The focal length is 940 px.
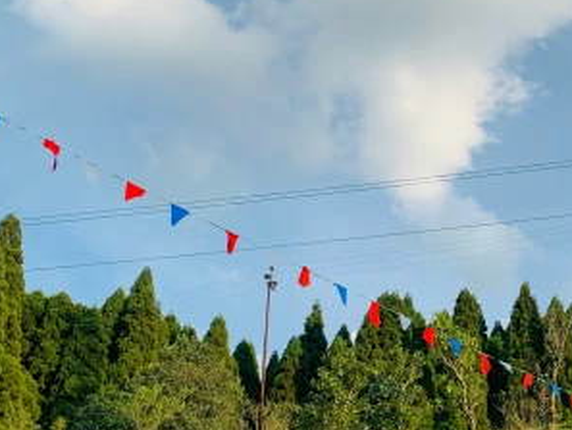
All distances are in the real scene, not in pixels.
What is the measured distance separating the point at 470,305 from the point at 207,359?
15.0 meters

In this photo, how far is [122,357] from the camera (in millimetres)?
46492

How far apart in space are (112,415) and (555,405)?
1726 centimetres

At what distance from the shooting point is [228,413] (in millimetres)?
36420

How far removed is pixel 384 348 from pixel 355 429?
38.2ft

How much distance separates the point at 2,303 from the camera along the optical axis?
136 ft

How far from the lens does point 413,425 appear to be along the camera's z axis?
34272 millimetres

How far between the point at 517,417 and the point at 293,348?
2349cm

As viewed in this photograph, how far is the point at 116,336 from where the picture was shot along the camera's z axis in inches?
1901

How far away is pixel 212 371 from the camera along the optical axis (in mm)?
38775

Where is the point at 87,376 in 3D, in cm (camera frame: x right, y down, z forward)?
(-886, 743, 4556)

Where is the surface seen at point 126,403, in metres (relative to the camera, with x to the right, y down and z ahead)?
(-5.77, 7.03, 36.73)

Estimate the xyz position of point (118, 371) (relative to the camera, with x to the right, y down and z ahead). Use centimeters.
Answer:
(-752, 722, 4565)

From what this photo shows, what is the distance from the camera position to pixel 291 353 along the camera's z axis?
47.7 meters

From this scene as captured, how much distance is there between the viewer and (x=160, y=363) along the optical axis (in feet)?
130

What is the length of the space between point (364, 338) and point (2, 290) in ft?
50.6

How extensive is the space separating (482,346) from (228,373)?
13.0 metres

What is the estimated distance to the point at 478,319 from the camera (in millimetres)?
48168
